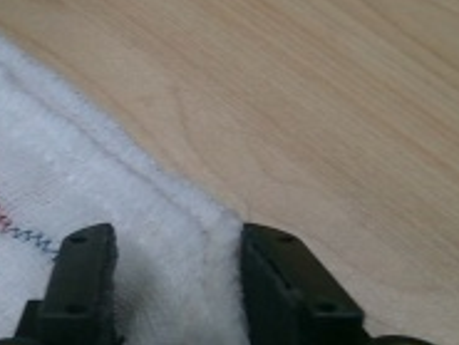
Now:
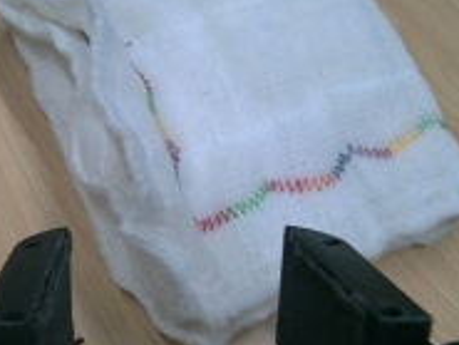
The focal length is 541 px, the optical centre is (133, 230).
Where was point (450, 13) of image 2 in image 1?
[259, 23]
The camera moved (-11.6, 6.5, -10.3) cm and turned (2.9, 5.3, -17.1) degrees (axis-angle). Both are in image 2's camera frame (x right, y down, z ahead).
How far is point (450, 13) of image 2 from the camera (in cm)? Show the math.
In image 1: (259, 23)
Lens distortion: small
Without the rotation = (259, 23) rotated by (-2.9, -5.3, 17.1) degrees = (255, 94)
Disparity in x = 255 - 450 = -195 px
Pixels from centre = 255 - 133 = 122 px
Depth = (focal length × move right - pixels from centre × move ahead) / disparity = (541 × (-11.6) - 122 × (-10.3)) / (-195) = (-6275.6 - (-1256.6)) / (-195) = -5019 / (-195) = 25.7 cm
